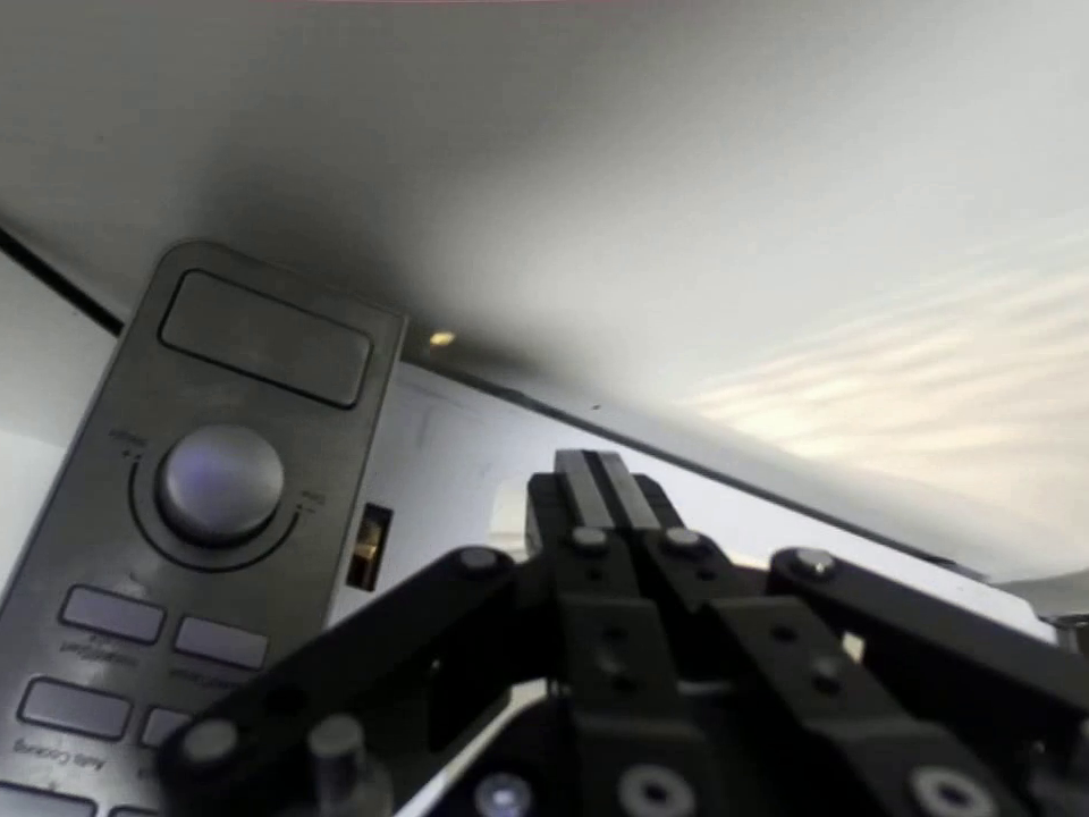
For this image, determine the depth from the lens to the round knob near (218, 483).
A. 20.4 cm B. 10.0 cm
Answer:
A. 20.4 cm
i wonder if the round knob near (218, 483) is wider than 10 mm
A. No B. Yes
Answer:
B. Yes
